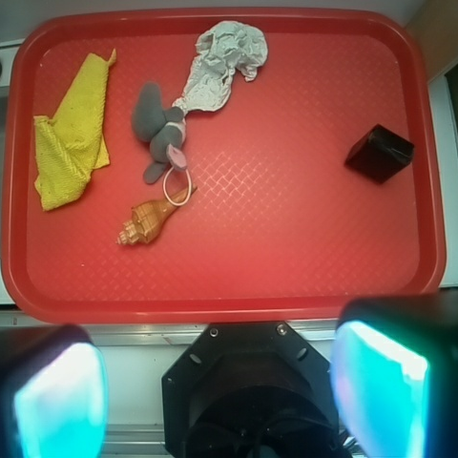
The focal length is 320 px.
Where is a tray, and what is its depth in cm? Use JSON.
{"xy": [219, 286], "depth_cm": 30.0}
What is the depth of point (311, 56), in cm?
32.0
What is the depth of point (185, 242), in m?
0.304
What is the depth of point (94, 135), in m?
0.305
